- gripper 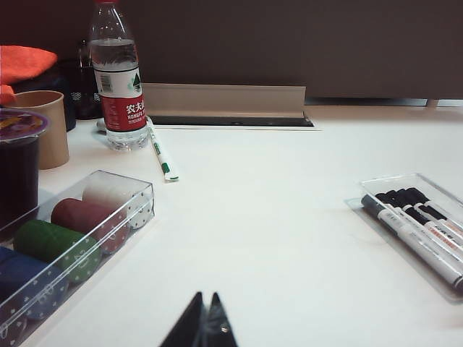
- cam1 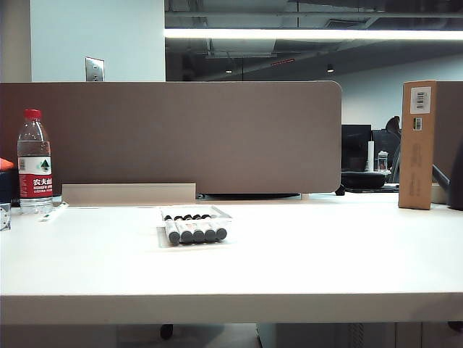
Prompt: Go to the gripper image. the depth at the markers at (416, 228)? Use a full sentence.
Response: The distance from the camera to the markers at (416, 228) comes out to 34.5 centimetres.

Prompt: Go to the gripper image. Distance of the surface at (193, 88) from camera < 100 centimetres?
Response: yes

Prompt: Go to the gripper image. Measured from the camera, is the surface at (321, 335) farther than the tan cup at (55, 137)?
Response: no

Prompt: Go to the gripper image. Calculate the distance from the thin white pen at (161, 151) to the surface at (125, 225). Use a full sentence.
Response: The real-world distance between the thin white pen at (161, 151) and the surface at (125, 225) is approximately 20.6 centimetres.

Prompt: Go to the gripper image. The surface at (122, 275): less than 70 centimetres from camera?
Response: yes

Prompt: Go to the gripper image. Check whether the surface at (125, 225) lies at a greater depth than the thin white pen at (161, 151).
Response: no

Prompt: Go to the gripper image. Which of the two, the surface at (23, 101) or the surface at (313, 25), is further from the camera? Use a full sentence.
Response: Ranking the surface at (23, 101) and the surface at (313, 25) by depth, the farther comes out as the surface at (313, 25).

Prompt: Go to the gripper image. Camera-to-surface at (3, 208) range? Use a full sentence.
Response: From where the picture was taken, the surface at (3, 208) is about 32.2 centimetres away.

